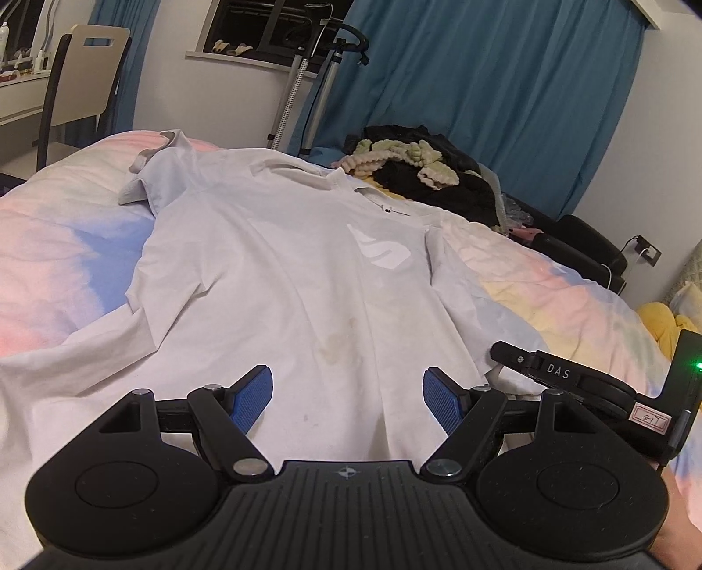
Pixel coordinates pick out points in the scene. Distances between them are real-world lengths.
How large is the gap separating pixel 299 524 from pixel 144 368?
181 millimetres

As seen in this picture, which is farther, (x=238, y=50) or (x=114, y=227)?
(x=238, y=50)

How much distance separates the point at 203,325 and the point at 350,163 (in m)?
1.155

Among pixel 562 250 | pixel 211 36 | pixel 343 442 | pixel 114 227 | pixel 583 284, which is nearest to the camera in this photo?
pixel 343 442

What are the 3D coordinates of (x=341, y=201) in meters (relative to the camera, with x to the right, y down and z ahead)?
(-0.007, -0.146, 0.508)

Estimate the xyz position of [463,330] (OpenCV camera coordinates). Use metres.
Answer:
(0.131, 0.041, 0.349)

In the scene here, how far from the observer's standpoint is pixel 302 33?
1.005 metres

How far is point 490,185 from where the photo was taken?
1.290 metres

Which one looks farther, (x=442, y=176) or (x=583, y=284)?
(x=442, y=176)

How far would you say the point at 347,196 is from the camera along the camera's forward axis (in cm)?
53.2

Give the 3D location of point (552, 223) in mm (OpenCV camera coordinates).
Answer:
(1246, -423, 1671)

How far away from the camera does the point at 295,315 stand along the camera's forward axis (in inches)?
10.48

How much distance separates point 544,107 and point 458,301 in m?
1.692

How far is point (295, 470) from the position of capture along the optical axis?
59 mm

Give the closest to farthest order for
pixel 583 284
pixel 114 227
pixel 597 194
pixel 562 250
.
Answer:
pixel 114 227
pixel 583 284
pixel 562 250
pixel 597 194

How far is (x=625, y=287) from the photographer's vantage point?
1240 millimetres

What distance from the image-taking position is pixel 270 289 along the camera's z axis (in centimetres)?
28.0

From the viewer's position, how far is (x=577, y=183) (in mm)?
1596

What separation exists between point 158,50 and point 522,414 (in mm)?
1975

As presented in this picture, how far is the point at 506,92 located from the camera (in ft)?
4.310

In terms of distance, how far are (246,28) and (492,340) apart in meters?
1.832

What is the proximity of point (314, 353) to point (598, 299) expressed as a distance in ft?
2.563

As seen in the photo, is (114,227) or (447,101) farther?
(447,101)
